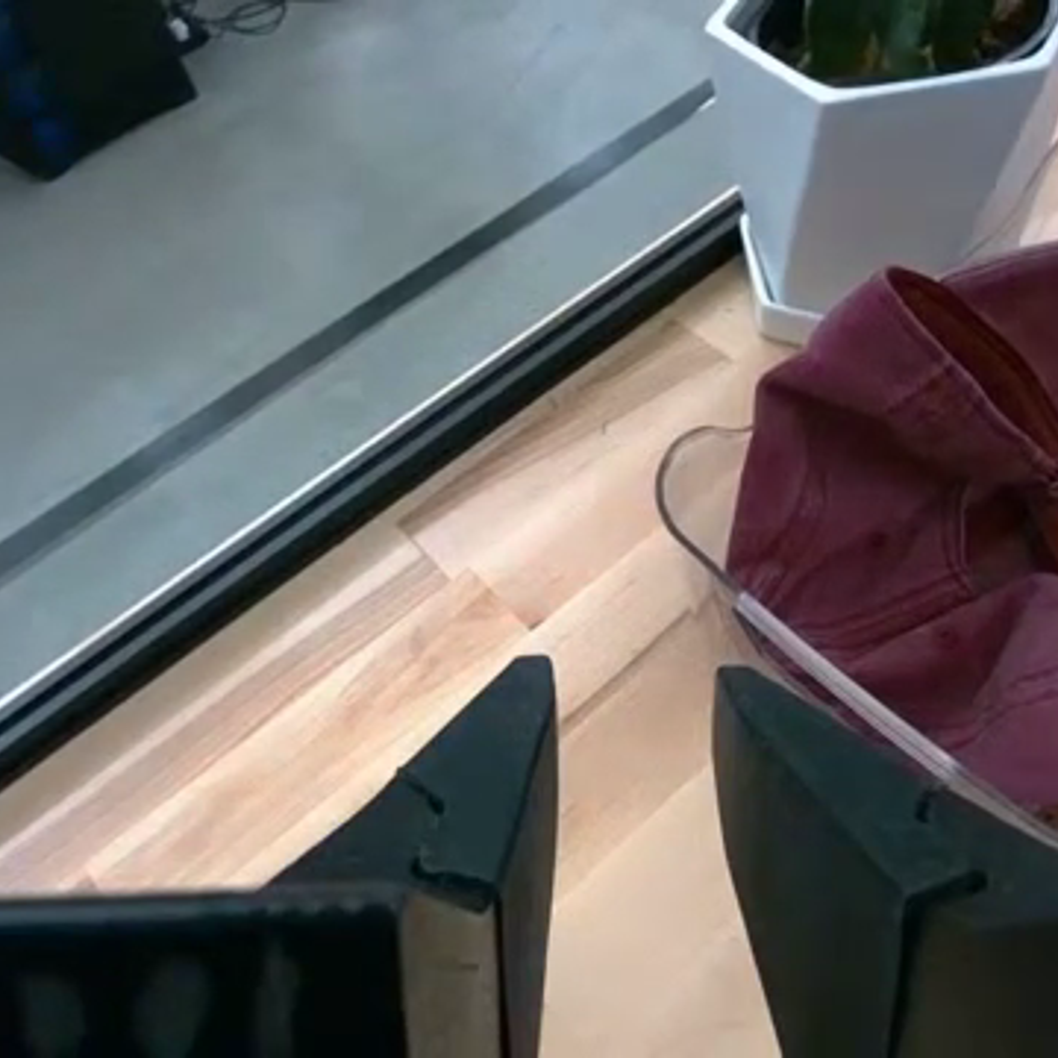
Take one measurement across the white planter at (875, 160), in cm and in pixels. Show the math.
Physical size ≈ 12.2 cm
Edge pixels: (730, 160), (1041, 160)
Size in pixels = 1041 − 730 = 311 px
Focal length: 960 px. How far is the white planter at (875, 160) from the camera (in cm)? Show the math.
Depth = focal length × physical size ÷ size in pixels = 960 × 12.2 ÷ 311 = 37.7 cm
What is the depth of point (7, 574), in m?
1.746
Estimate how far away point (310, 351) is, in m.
1.956
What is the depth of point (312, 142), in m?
2.421
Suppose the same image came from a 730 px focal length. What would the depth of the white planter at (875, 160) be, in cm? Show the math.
Depth = focal length × physical size ÷ size in pixels = 730 × 12.2 ÷ 311 = 28.6 cm
